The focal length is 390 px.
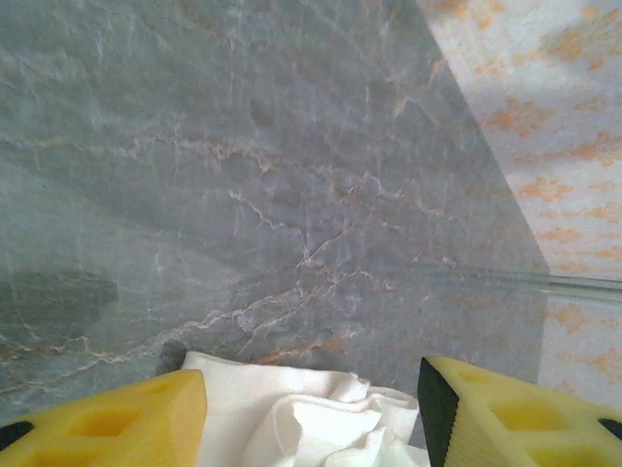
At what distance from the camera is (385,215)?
0.25m

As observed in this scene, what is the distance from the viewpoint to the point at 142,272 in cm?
13.3

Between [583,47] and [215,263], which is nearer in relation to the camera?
[215,263]

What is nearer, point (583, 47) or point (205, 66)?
point (205, 66)

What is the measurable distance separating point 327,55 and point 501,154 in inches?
11.58

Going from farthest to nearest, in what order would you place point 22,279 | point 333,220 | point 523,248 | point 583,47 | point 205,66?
point 523,248, point 583,47, point 333,220, point 205,66, point 22,279

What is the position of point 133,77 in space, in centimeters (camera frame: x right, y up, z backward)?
(-6.0, 5.2, -12.8)

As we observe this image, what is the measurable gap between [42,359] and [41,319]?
1.2cm

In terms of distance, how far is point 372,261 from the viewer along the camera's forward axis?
0.24m

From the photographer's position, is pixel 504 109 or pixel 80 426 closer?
pixel 80 426

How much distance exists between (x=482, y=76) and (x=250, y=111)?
24.9cm

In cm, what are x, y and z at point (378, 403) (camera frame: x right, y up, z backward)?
(3.9, -9.9, -22.2)

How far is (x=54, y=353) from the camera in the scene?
0.11 meters

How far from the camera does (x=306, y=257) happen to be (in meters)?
0.20

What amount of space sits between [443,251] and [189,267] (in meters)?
0.24

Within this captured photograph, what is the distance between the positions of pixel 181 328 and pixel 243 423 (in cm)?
5.3

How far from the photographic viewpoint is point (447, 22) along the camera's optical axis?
11.35 inches

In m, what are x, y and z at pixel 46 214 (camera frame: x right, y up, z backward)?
(-0.077, 0.005, -0.111)

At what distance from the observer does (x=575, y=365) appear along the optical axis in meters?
0.67

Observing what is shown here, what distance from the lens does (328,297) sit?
0.21 m

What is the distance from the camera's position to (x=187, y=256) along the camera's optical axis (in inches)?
5.74

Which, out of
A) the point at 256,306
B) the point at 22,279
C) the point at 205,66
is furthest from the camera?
the point at 256,306

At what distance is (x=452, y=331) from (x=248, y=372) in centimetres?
24.8
